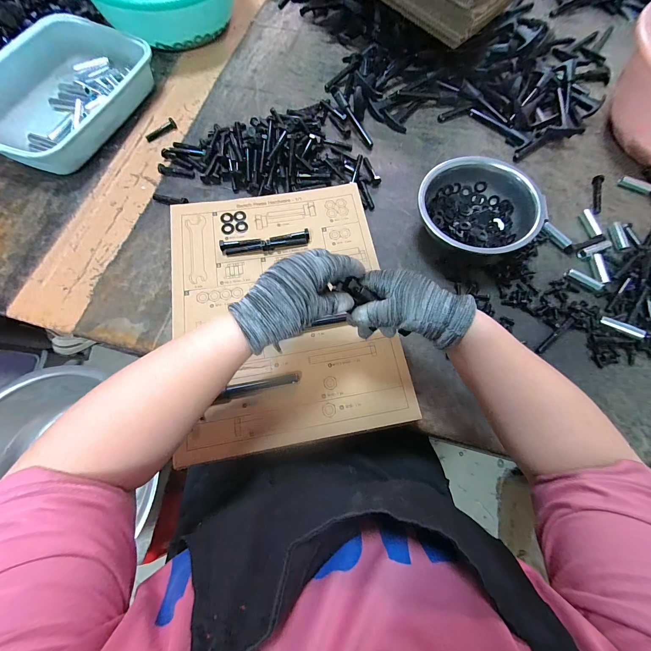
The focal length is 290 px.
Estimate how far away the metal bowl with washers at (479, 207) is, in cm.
44.3
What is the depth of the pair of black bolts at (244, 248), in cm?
42.7
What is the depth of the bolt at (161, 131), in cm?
53.3
